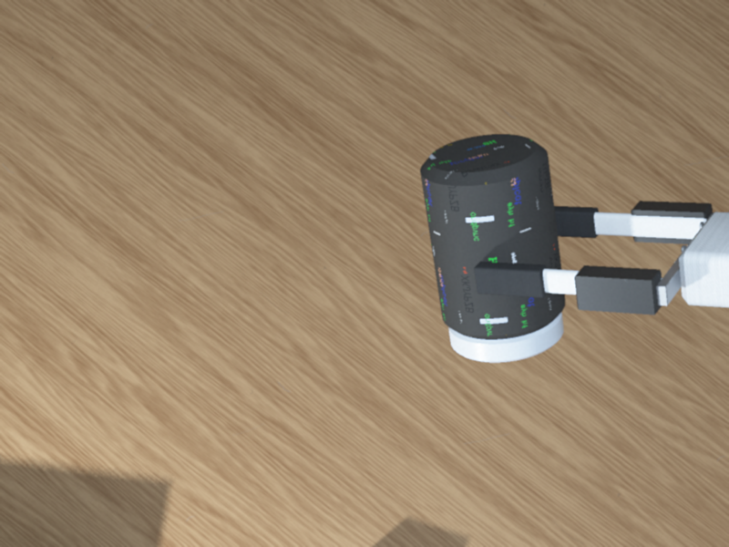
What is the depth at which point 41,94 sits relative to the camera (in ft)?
4.483

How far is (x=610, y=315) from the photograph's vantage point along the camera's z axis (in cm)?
131.1

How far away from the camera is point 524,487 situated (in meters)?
1.276

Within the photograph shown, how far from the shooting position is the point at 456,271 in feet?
3.279

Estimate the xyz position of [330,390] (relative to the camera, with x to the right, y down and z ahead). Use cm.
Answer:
(-2.6, 9.0, 129.8)

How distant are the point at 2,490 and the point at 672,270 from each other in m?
0.584

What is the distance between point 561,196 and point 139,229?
334mm

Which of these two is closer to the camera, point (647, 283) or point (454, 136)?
point (647, 283)

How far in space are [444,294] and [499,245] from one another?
2.16 inches

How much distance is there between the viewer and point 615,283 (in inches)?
36.66

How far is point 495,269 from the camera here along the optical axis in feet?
3.192

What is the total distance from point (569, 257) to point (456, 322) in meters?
0.327

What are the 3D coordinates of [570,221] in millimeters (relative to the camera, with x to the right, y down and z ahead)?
(126, -32, 1037)

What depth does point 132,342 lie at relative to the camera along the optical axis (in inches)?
51.58

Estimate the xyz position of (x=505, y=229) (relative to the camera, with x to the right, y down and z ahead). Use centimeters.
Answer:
(8.1, -2.6, 97.9)

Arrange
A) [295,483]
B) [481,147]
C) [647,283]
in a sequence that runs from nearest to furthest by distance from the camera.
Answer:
1. [647,283]
2. [481,147]
3. [295,483]

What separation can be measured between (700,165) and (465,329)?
1.331 feet

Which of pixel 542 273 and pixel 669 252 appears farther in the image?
pixel 669 252

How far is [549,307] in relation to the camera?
3.315 feet

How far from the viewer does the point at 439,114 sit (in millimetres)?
1357

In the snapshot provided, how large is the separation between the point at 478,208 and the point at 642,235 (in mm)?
113

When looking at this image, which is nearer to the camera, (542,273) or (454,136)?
(542,273)

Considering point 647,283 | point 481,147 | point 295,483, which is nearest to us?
point 647,283
